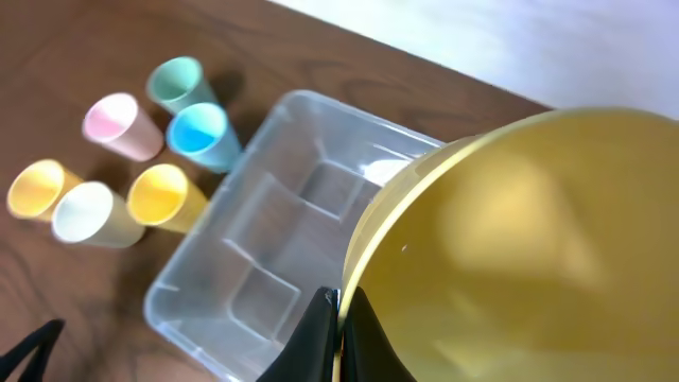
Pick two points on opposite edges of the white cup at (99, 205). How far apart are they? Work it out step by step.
Real size ≈ 7.8 cm
Edges: (96, 246), (102, 183)
Size in the image = sqrt((102 - 96)^2 + (246 - 183)^2) = 63 px
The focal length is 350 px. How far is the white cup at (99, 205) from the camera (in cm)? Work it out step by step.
Depth = focal length * real size / size in the image = 350 * 7.8 / 63 = 43.3 cm
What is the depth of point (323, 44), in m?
0.571
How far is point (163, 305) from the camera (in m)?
0.312
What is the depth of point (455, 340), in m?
0.142
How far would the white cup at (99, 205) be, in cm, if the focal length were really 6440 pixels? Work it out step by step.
Depth = focal length * real size / size in the image = 6440 * 7.8 / 63 = 797.3 cm
